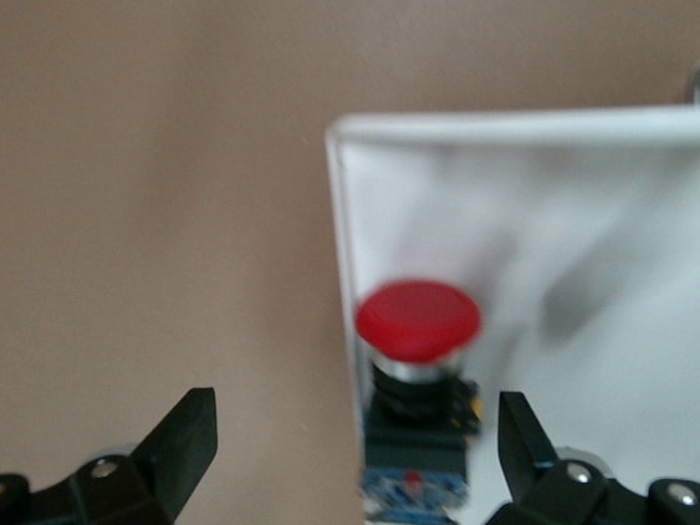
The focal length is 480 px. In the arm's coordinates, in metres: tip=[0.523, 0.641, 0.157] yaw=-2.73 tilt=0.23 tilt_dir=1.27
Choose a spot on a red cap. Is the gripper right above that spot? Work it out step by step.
Red cap: pixel (419, 321)
Going straight down, the gripper lands at: (372, 370)
Gap right in the picture: about 0.017 m
Gap up in the picture: about 0.019 m
Picture right, in the arm's axes = (cos(yaw), sin(yaw)) = (cos(-2.73), sin(-2.73)) = (-0.916, -0.400)
Picture up, in the arm's axes = (-sin(yaw), cos(yaw)) = (0.400, -0.916)
Move = gap right * picture right + gap up * picture up = 0.017 * (-0.916, -0.400) + 0.019 * (0.400, -0.916) = (-0.008, -0.024) m
Goal = tip + move = (0.523, 0.641) + (-0.008, -0.024) = (0.515, 0.617) m
Length of the move = sqrt((-0.008)^2 + (-0.024)^2) = 0.025 m
Lined up (within 0.02 m)? 0.025 >= 0.02, so no
